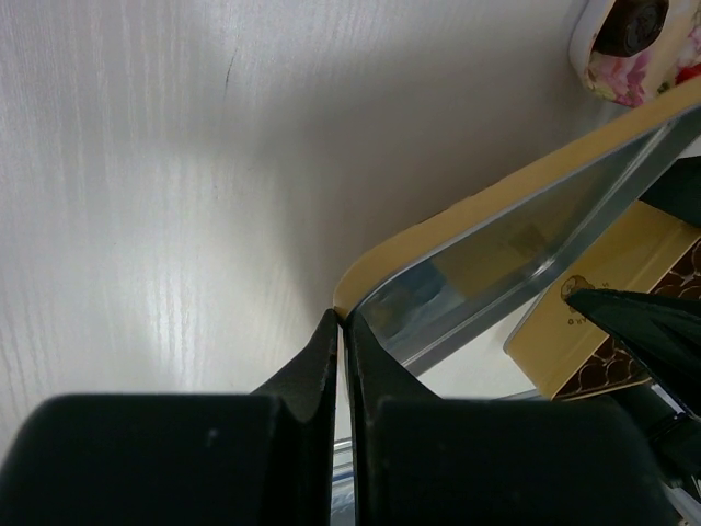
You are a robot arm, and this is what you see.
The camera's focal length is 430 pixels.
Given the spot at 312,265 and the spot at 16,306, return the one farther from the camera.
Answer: The spot at 312,265 lies farther out.
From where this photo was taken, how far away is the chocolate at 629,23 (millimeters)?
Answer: Maybe 184mm.
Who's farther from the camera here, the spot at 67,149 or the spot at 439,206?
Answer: The spot at 439,206.
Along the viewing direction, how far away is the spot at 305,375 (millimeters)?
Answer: 87mm.
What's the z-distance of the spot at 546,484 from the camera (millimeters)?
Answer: Looks like 30mm.
